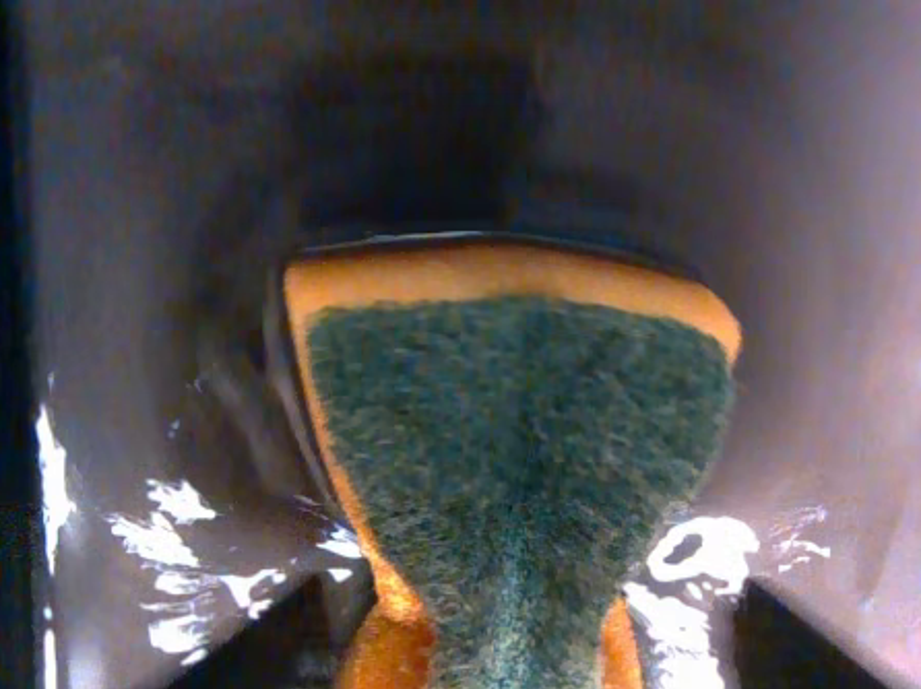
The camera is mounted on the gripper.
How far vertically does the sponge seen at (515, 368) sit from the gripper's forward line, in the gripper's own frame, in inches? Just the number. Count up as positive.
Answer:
+1.5
